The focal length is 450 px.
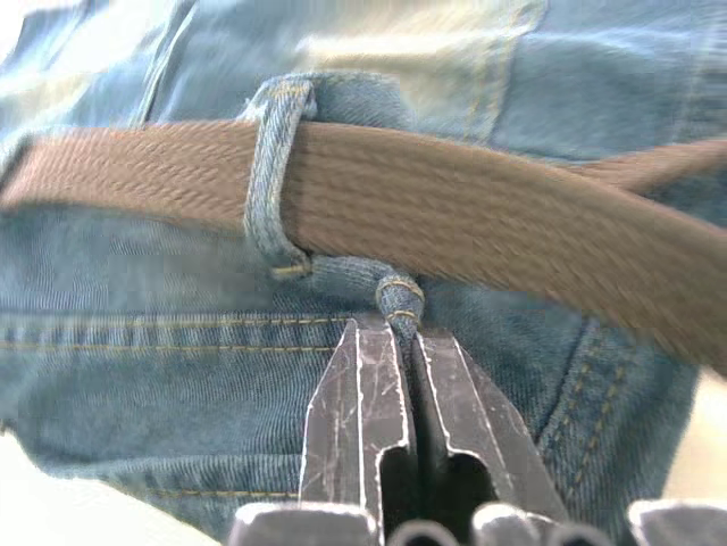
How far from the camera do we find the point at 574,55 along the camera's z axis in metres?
0.135

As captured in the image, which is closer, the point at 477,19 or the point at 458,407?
the point at 458,407

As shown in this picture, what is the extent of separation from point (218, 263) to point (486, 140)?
0.089 metres

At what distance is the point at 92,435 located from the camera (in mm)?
122

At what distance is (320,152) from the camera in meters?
0.100

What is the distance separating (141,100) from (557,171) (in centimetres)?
22.7

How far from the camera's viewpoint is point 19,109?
312mm

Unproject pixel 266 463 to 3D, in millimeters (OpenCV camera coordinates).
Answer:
(-22, 42, 100)

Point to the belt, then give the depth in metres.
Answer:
(477, 211), 0.091 metres

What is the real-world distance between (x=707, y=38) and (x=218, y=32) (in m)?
0.218

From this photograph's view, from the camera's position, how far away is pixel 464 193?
9.2cm

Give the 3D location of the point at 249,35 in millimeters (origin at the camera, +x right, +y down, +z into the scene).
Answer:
(-60, -124, 228)

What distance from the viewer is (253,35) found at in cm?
22.7

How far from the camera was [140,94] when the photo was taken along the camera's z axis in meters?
0.238

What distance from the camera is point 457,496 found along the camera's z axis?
60mm

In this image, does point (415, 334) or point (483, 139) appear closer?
point (415, 334)

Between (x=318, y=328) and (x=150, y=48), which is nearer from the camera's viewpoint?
(x=318, y=328)
